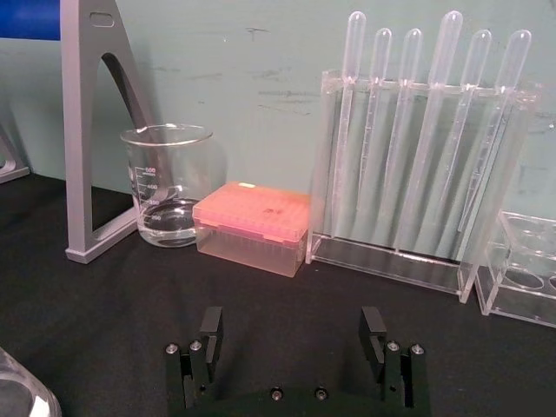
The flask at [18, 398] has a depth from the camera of 184 mm.
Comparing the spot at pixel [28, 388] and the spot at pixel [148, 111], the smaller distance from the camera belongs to the spot at pixel [28, 388].
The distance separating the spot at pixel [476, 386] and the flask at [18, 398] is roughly 280 mm.
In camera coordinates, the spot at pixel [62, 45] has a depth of 299 mm.
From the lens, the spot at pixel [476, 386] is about 230 mm away.
